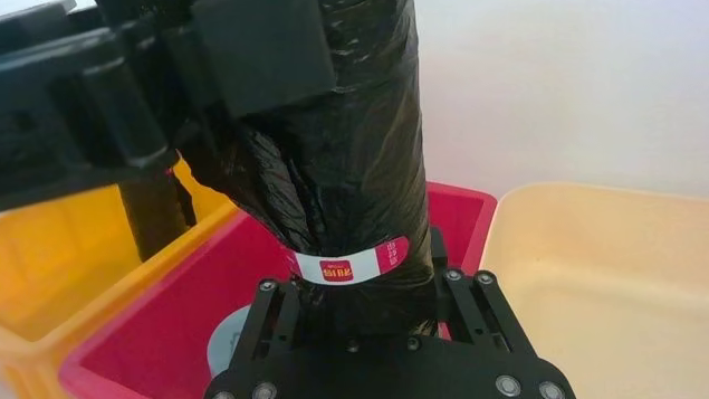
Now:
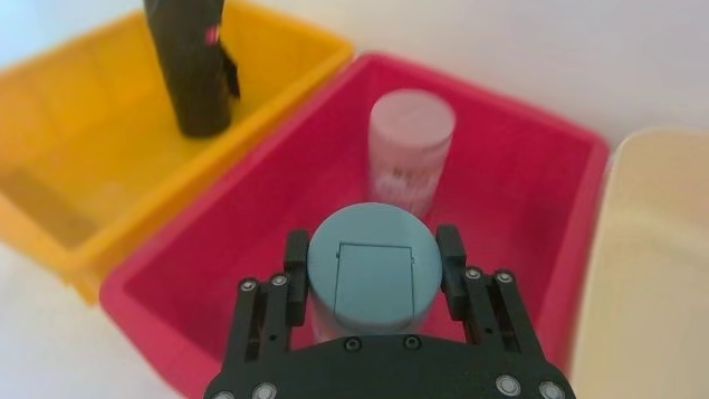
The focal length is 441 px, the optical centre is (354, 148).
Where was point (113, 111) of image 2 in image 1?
[79, 252]
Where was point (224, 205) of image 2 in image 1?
[175, 292]
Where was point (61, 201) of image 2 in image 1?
[23, 335]
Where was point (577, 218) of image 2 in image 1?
[471, 251]
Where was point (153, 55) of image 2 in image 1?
[117, 200]
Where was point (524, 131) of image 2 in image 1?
[431, 204]
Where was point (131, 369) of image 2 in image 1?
out of view
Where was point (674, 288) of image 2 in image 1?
[592, 317]
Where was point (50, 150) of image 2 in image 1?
[16, 293]
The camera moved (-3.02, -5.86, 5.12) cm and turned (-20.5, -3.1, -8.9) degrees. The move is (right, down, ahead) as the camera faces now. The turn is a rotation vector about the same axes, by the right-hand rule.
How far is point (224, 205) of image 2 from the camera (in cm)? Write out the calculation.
In image 1: (175, 292)
Lens distortion: small
With the camera's turn undone = (175, 292) rotated by (20.5, 3.1, 8.9) degrees = (202, 103)
Parallax in y = 103 − 205 = -102 px
Pixels from centre = 103 − 148 = -45 px
Depth = (focal length × move down − pixels from centre × move ahead) / parallax = (441 × (-5.86) − (-45) × 5.12) / (-102) = (-2584.26 − (-230.4)) / (-102) = -2353.86 / (-102) = 23.1 cm
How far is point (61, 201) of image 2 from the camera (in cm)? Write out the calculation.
In image 1: (23, 335)
Lens distortion: small
With the camera's turn undone = (23, 335) rotated by (20.5, 3.1, 8.9) degrees = (66, 119)
Parallax in y = 119 − 201 = -82 px
Pixels from centre = 119 − 148 = -29 px
Depth = (focal length × move down − pixels from centre × move ahead) / parallax = (441 × (-5.86) − (-29) × 5.12) / (-82) = (-2584.26 − (-148.48)) / (-82) = -2435.78 / (-82) = 29.7 cm
